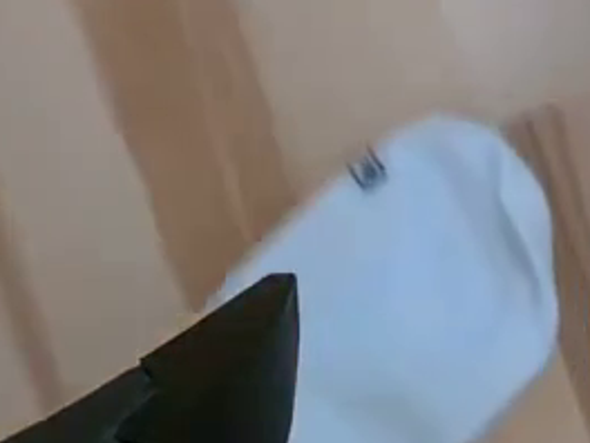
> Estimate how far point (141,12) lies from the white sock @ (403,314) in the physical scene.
10.9 centimetres
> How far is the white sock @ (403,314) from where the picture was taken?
19.2 centimetres
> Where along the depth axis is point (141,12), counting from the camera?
20.0 centimetres
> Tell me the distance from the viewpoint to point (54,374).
20.6 centimetres
